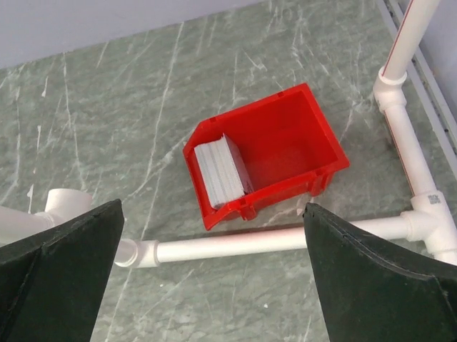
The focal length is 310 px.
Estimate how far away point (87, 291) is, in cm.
11.1
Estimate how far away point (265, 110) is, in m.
0.39
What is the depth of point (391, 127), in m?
0.40
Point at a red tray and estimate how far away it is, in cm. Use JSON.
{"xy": [277, 128], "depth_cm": 42.2}
